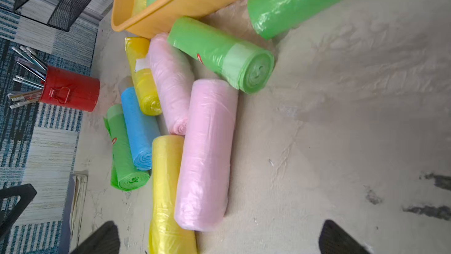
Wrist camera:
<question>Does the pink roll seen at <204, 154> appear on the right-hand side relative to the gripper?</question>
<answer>nope</answer>
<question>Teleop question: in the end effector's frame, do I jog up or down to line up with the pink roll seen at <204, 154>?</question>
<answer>Shift down.</answer>
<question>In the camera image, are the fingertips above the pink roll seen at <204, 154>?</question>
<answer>Nope.</answer>
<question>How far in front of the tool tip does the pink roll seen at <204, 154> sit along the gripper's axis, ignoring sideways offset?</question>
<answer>The pink roll seen at <204, 154>: 10.1 centimeters.</answer>
